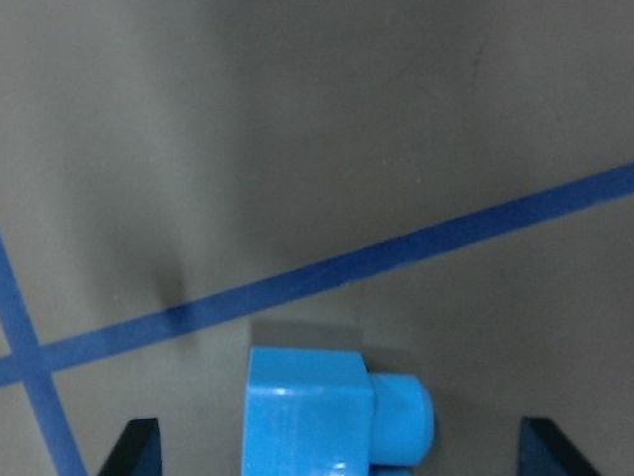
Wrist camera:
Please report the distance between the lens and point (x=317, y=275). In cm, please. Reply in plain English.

That's 19.4 cm.

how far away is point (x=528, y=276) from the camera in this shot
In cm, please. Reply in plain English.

About 19.7 cm from the camera.

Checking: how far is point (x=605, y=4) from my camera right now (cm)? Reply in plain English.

18.5 cm.

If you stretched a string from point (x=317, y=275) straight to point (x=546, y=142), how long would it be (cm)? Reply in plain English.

roughly 8.6 cm

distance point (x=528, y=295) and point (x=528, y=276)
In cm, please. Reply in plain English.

Roughly 0.6 cm.

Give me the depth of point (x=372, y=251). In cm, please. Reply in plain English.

I'd estimate 19.4 cm.

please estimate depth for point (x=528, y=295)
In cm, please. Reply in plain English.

Around 19.9 cm.

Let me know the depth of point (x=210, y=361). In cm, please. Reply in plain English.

19.8 cm or so.

